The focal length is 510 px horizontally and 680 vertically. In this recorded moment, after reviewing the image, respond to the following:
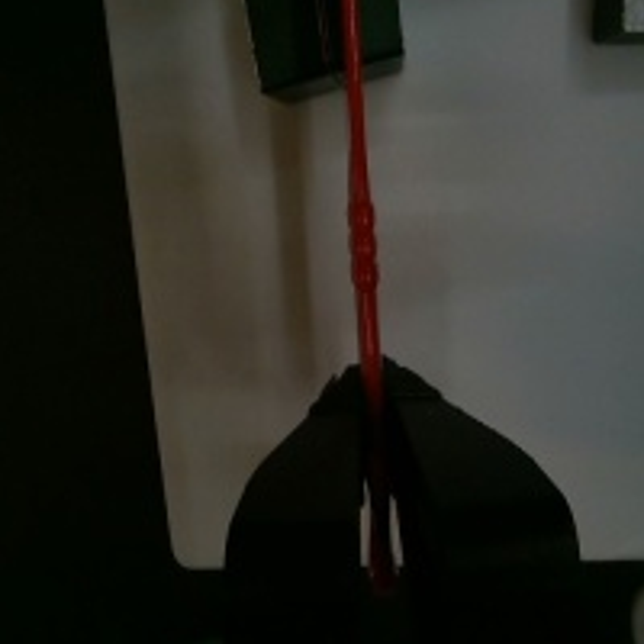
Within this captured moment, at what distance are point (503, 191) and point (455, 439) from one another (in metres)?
0.104

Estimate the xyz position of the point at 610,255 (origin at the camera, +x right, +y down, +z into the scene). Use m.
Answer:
(0.102, -0.018, 0.172)

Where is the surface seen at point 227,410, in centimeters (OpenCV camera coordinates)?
(-3.8, 2.7, 20.5)

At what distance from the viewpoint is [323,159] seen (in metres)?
0.180

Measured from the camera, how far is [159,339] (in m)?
0.203

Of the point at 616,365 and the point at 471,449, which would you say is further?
the point at 616,365

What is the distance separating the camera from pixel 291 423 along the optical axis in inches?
7.94

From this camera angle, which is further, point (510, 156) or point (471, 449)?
point (510, 156)

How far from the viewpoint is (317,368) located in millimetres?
196

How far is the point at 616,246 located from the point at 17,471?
0.251m

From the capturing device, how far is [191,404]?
0.677ft

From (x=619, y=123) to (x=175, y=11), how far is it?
156mm

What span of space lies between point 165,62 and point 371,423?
0.129m

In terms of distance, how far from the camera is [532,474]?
0.079 meters

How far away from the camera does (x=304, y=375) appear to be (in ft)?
0.646

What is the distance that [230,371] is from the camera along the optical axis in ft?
0.660

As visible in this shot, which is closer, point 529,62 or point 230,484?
point 529,62
